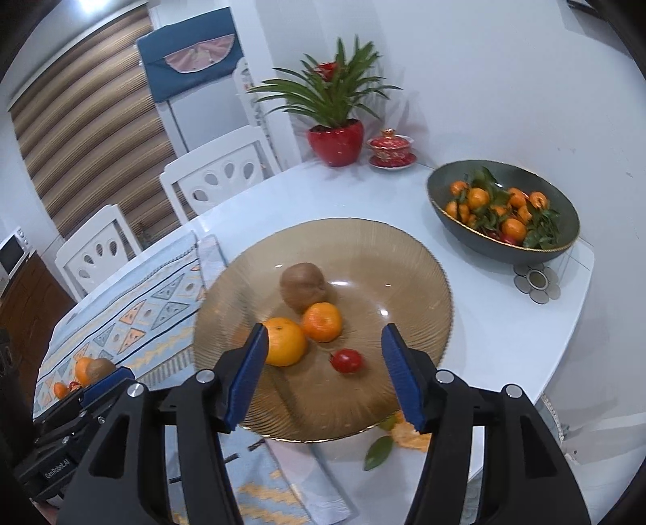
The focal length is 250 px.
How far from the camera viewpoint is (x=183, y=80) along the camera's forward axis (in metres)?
0.75

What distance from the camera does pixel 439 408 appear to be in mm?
61

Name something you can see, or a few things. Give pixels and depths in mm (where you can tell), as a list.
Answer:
- brown kiwi [302, 286]: 291 mm
- white round worktop [505, 323]: 235 mm
- ribbed amber glass plate [404, 259]
- red cherry tomato [346, 360]: 231 mm
- small mandarin [322, 322]: 265 mm

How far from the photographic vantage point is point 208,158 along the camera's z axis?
66.9 cm

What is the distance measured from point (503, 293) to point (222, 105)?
1258 millimetres

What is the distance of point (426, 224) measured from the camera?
396 mm

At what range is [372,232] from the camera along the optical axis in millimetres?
308

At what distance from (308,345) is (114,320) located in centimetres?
43.2

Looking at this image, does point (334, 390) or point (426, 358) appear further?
point (334, 390)

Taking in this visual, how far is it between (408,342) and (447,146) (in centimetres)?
46.7

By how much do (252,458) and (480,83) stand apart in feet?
2.15

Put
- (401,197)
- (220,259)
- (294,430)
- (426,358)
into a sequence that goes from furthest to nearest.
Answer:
(401,197), (220,259), (294,430), (426,358)

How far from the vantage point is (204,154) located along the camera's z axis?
2.157 ft

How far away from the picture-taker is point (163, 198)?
155.9cm

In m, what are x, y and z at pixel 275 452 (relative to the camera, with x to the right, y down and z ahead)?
(-0.044, 0.174, 0.184)

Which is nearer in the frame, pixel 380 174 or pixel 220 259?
pixel 220 259

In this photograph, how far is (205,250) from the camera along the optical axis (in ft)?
1.51

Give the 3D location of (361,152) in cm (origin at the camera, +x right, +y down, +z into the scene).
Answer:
(11.5, -34.3, 69.1)
